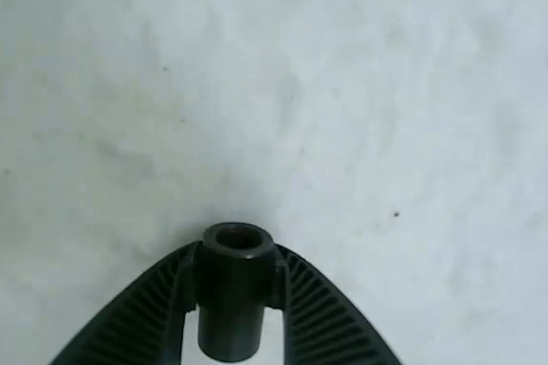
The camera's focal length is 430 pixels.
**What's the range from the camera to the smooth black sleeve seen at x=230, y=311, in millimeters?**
119mm

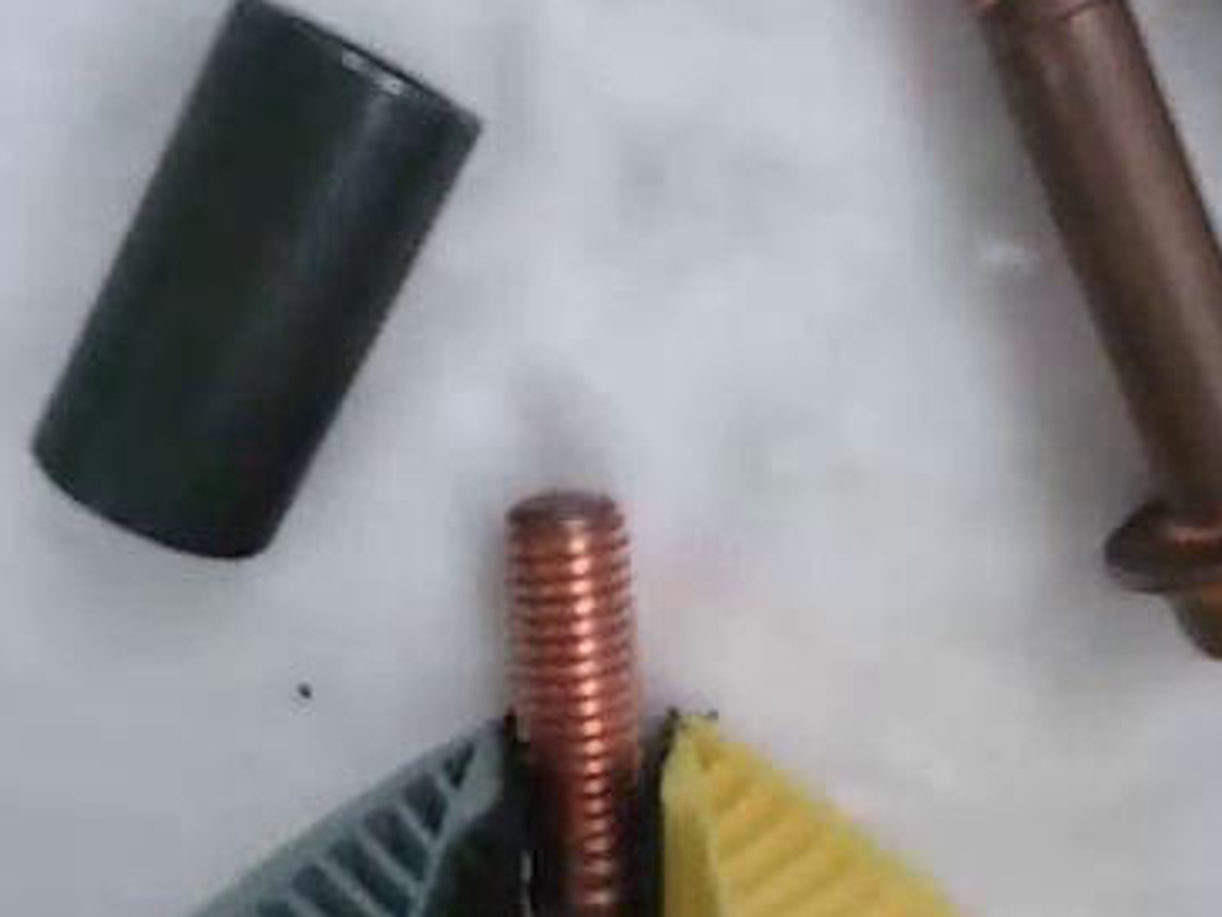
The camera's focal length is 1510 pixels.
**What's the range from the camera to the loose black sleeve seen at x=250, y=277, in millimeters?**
100mm

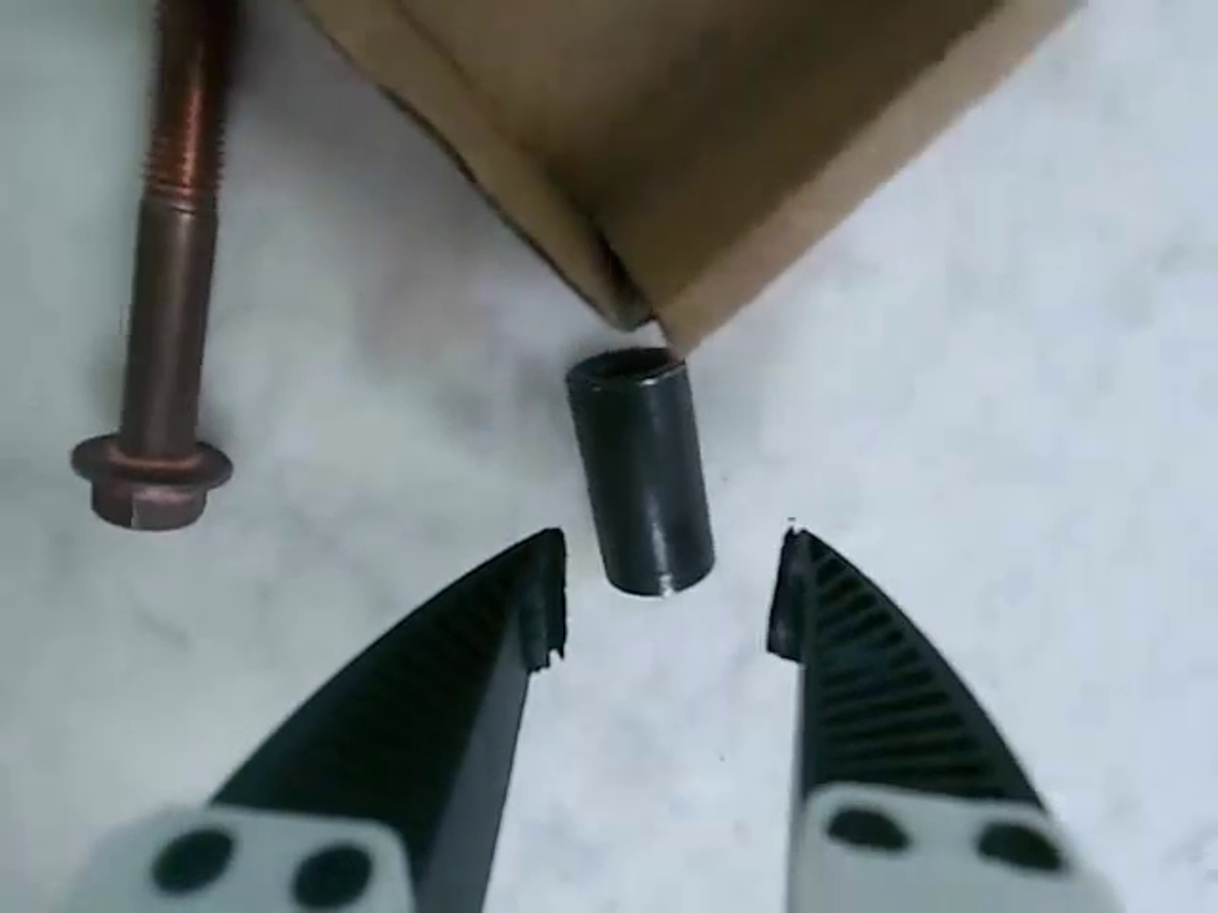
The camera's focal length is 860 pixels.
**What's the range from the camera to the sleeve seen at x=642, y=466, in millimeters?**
132mm

